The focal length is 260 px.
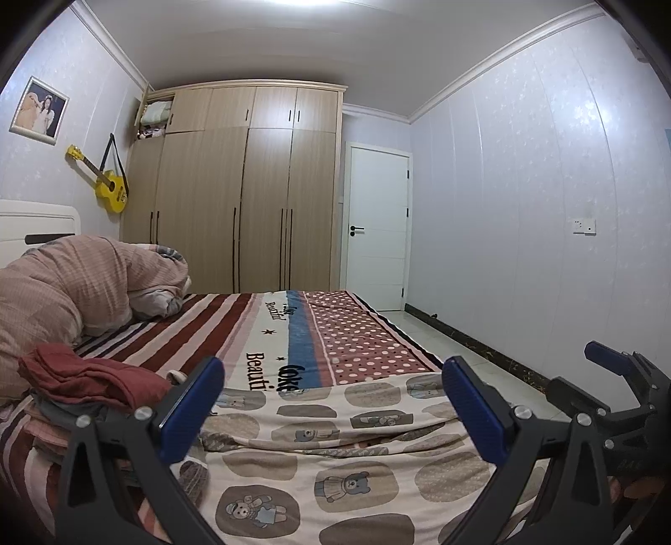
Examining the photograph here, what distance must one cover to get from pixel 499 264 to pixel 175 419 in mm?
2070

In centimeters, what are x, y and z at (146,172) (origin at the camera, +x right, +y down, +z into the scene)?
(-179.0, -104.9, 180.5)

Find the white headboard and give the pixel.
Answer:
(38, 222)

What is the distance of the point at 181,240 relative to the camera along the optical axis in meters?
1.997

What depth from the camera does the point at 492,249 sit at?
5.652ft

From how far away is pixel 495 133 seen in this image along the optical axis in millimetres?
1489

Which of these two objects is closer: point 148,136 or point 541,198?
point 541,198

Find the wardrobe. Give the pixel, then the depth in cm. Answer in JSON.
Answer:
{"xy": [243, 189], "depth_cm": 205.5}

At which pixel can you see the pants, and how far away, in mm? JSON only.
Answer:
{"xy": [336, 461], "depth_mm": 305}

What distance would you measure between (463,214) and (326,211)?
125.6cm

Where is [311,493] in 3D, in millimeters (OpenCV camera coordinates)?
(-29, 276, 252)

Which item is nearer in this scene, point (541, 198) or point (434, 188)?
point (541, 198)

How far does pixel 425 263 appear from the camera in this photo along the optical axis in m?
2.759

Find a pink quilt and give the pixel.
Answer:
[71, 285]

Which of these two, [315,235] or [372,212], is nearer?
[315,235]

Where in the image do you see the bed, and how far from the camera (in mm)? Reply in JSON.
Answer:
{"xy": [269, 331], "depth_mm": 881}

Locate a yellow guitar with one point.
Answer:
(107,185)

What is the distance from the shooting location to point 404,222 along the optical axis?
303.0cm

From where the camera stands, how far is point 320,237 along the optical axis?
228.2cm

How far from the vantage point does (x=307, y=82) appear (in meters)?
1.955

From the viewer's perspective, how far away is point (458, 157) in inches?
79.34

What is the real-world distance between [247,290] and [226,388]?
1803 millimetres

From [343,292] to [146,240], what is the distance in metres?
1.909
